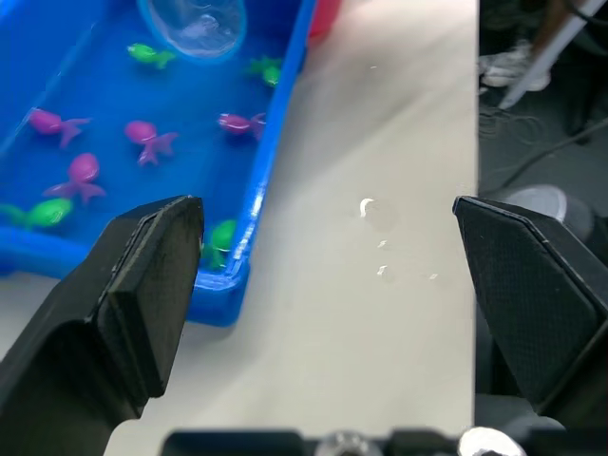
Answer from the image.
Query: I want to know how far the spot at (x=156, y=294) is from the camera. Answer in a sentence.
Result: Relative to the camera, the spot at (x=156, y=294) sits at a depth of 6.5 centimetres.
Query: I want to know how far the spot at (x=356, y=163) is from the camera. Answer in a sentence.
Result: Relative to the camera, the spot at (x=356, y=163) sits at a depth of 30.8 centimetres.
Query: I want to know how far the spot at (x=161, y=266) is from the camera. Answer in a sentence.
Result: Relative to the camera, the spot at (x=161, y=266) sits at a depth of 6.8 centimetres.
